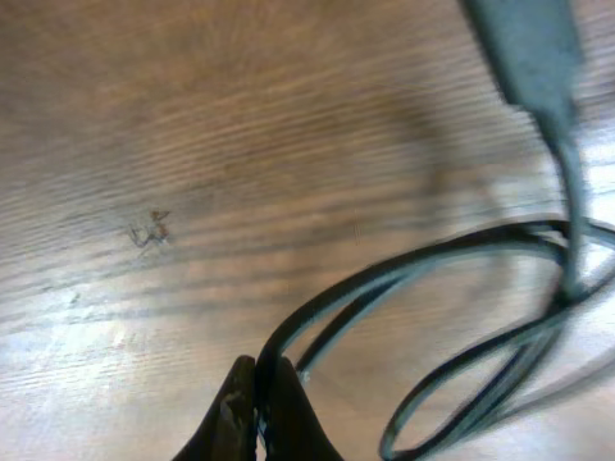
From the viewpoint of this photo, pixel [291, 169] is 0.122 m away.
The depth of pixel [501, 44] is 0.105 m.
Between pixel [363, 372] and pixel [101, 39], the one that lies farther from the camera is pixel [363, 372].
